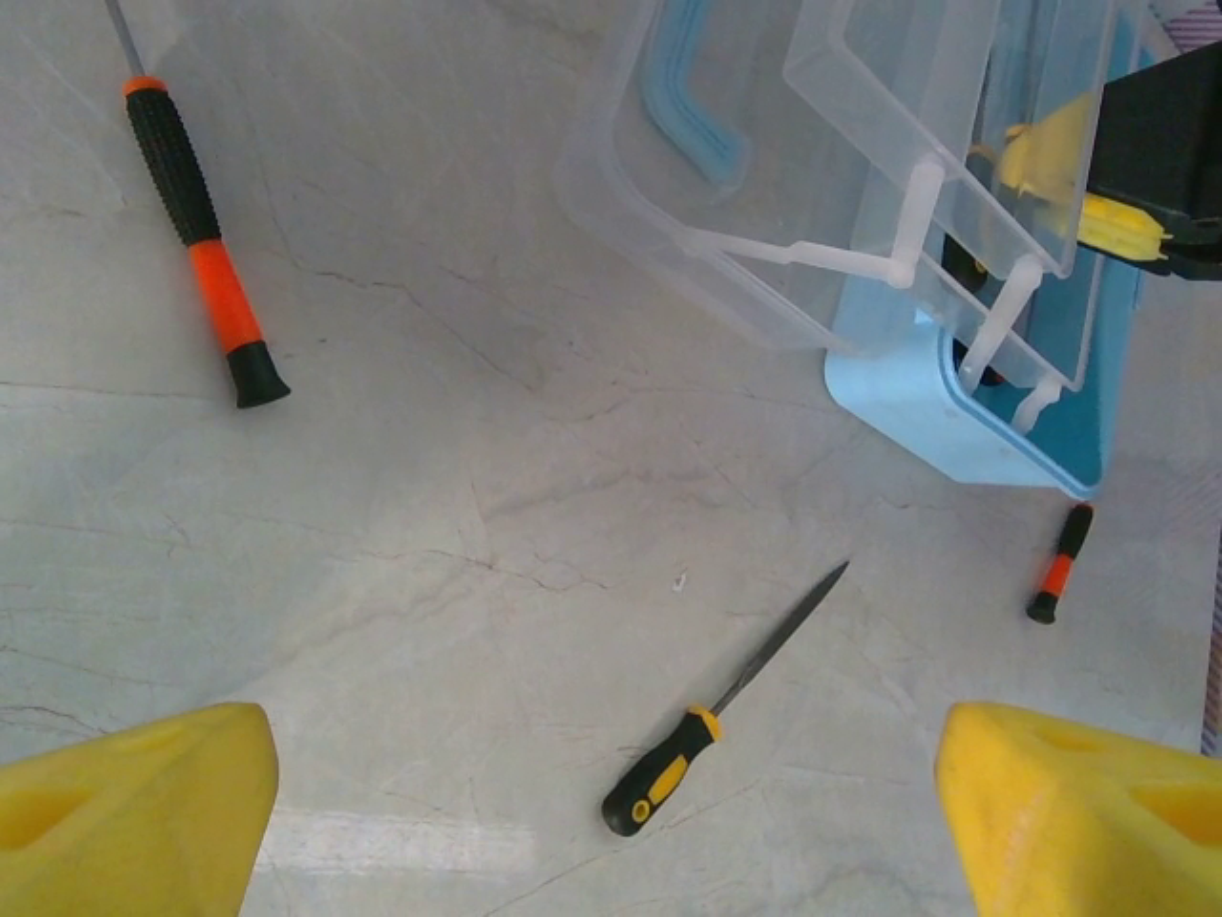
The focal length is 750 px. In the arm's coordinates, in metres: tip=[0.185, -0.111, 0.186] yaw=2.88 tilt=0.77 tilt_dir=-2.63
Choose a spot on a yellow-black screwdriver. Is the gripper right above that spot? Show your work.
Yellow-black screwdriver: pixel (716, 705)
Going straight down, the gripper lands at: (289, 599)
Offset right in the picture ≈ 0.175 m
Offset up in the picture ≈ -0.058 m
Picture right, in the arm's axes = (cos(yaw), sin(yaw)) = (cos(2.88), sin(2.88)) = (-0.966, 0.259)
Picture up, in the arm's axes = (-sin(yaw), cos(yaw)) = (-0.259, -0.966)
Move = offset right * picture right + offset up * picture up = 0.175 * (-0.966, 0.259) + (-0.058) * (-0.259, -0.966) = (-0.154, 0.101) m
New position = tip + move = (0.185, -0.111) + (-0.154, 0.101) = (0.031, -0.010) m
Length of the move = sqrt((-0.154)^2 + 0.101^2) = 0.184 m
Lined up (within 0.02 m)? 0.184 >= 0.02, so no
